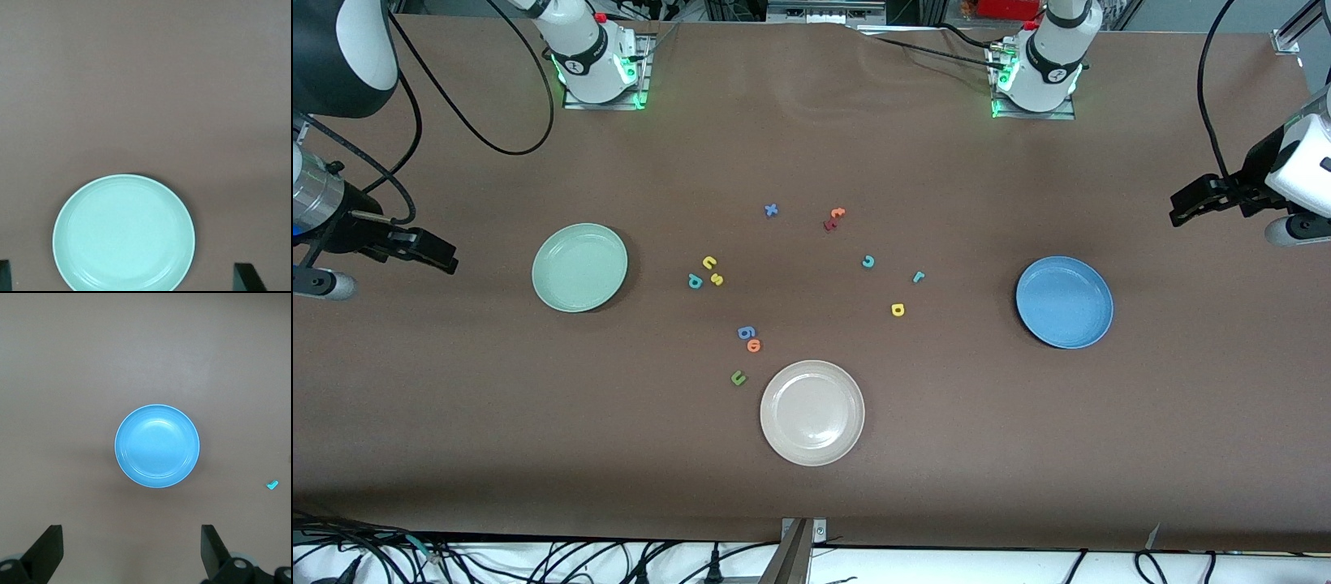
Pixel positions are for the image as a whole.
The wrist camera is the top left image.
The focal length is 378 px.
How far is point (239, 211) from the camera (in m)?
0.549
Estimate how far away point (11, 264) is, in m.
0.548
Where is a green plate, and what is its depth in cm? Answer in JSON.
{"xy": [124, 239], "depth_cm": 54.4}
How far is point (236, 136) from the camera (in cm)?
53.5
